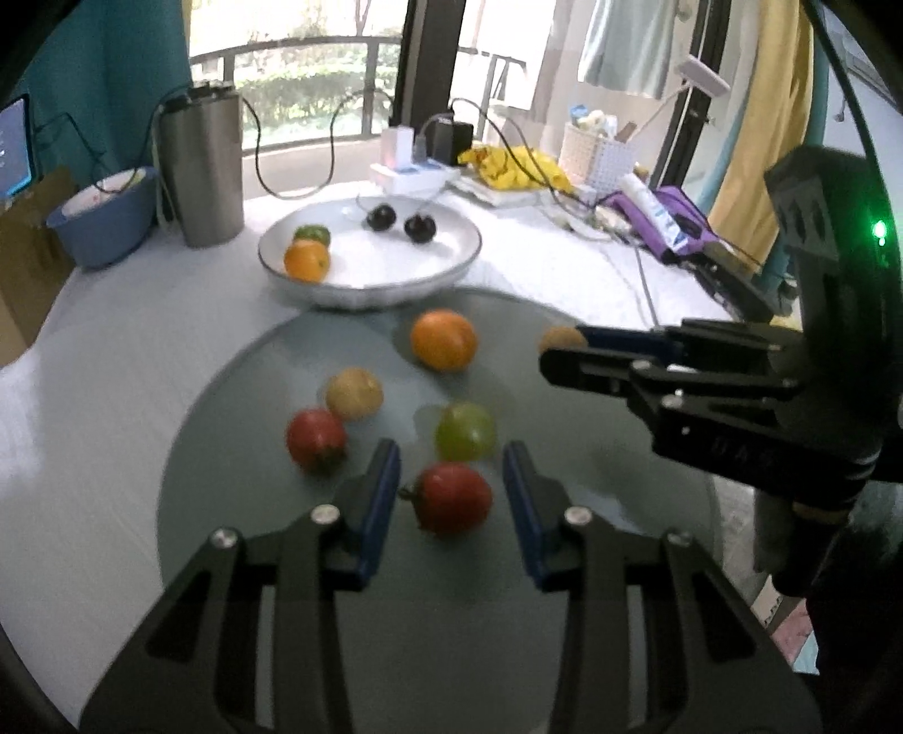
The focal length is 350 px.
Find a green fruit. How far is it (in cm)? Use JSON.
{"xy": [465, 434], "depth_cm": 15.0}
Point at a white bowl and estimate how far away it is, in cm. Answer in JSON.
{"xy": [377, 269], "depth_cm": 26.1}
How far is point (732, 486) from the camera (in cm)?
16.8
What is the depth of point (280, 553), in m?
0.07
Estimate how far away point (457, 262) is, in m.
0.26
